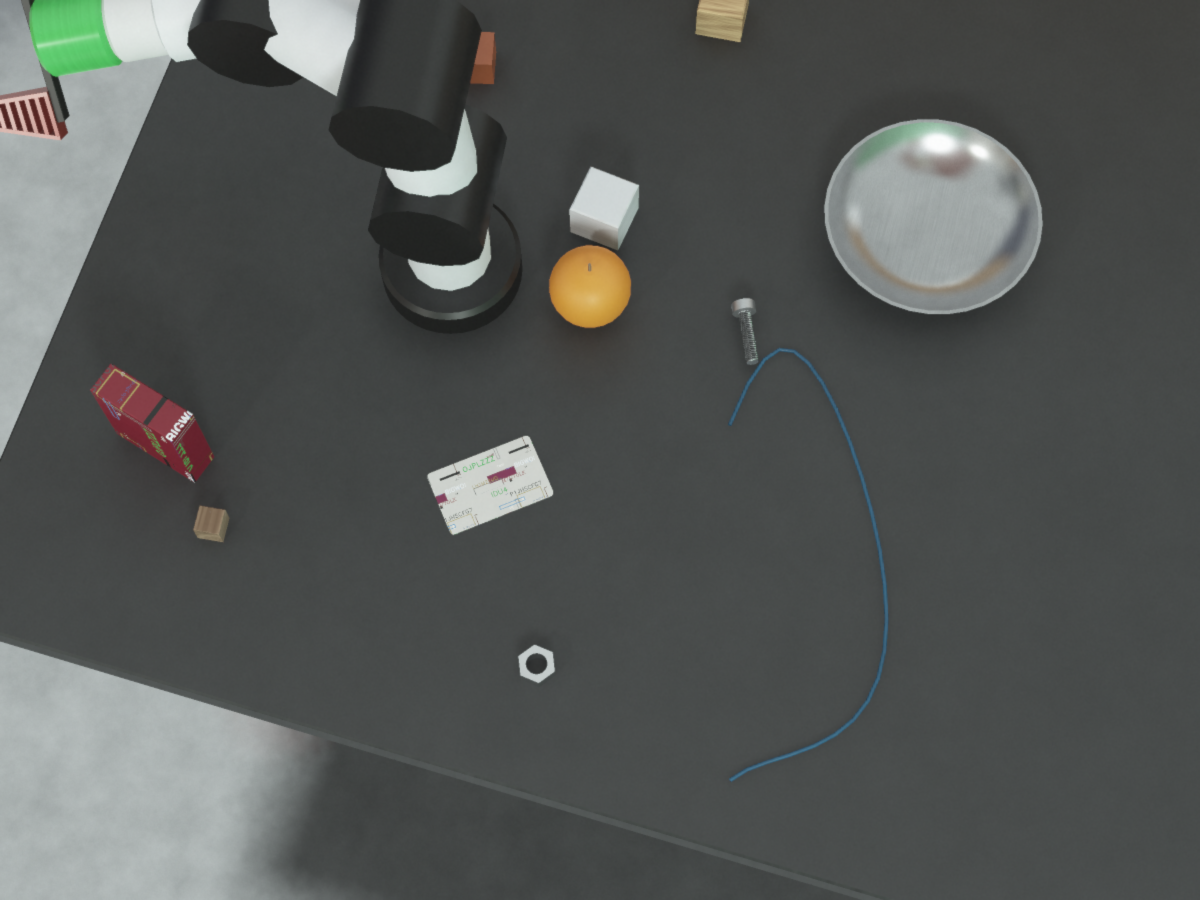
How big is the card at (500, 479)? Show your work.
Physical span ≈ 8.5 cm
Opposite edges: (439, 504), (540, 464)
Apparent span = √((540 − 439)² + (504 − 464)²) = 109 px
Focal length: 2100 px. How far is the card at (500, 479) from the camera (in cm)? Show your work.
Depth = focal length × physical span ÷ apparent span = 2100 × 8.5 ÷ 109 = 163.8 cm
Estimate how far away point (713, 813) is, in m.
1.54
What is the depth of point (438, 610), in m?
1.60
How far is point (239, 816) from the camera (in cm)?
226.4
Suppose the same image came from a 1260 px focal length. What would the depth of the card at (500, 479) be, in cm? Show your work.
Depth = focal length × physical span ÷ apparent span = 1260 × 8.5 ÷ 109 = 98.3 cm
